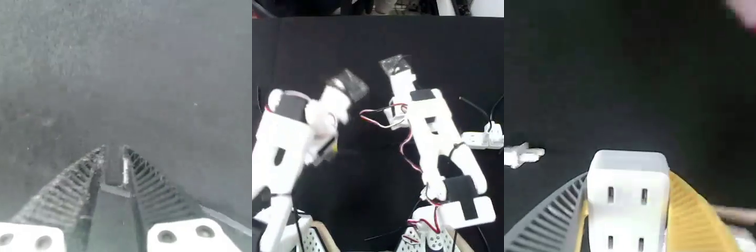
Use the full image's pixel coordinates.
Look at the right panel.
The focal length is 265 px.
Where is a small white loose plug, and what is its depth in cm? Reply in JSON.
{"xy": [512, 156], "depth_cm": 23.8}
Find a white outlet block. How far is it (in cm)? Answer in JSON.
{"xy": [625, 206], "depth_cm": 11.2}
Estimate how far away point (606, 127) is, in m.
0.239
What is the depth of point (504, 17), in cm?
22.0
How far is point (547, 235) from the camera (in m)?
0.090
